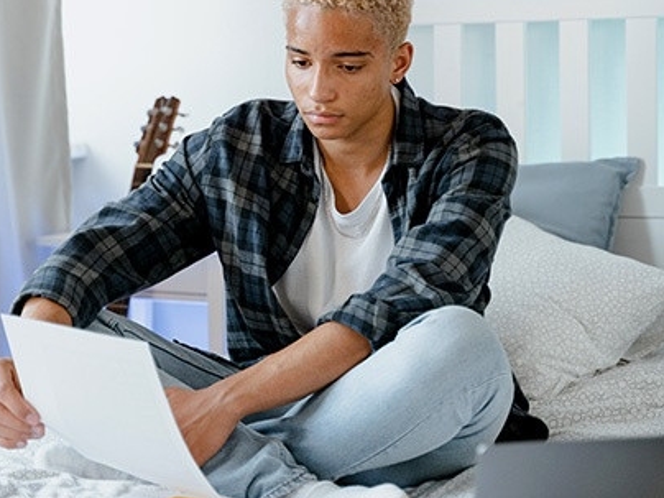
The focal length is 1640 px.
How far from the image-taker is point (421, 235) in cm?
194

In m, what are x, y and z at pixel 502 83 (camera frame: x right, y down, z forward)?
(0.31, -0.31, 3.05)

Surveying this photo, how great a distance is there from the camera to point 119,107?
137 inches

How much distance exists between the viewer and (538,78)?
3.12 m

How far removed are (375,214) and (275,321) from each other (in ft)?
0.61

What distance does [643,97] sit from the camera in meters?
2.96

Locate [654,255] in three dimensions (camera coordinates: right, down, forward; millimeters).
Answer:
(573, 12, 2934)

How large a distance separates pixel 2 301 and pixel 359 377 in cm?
131

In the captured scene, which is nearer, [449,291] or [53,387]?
[53,387]

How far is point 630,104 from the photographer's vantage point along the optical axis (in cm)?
297

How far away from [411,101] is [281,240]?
244mm

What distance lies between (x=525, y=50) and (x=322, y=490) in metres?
1.50

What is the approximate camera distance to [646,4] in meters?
2.93

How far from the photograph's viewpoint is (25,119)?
121 inches

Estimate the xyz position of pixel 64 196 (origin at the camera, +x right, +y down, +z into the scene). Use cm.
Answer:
(-52, -10, 320)

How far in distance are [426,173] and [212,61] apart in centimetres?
142

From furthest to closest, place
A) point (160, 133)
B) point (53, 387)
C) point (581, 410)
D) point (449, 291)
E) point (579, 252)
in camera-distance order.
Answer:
1. point (160, 133)
2. point (579, 252)
3. point (581, 410)
4. point (449, 291)
5. point (53, 387)

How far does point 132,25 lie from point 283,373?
1.79 m

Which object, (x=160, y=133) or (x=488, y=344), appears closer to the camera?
(x=488, y=344)

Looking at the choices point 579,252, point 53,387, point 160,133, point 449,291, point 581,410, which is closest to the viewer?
point 53,387

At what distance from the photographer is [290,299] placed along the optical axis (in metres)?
2.13

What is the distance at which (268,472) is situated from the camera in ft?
5.79

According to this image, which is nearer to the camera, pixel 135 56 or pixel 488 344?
pixel 488 344
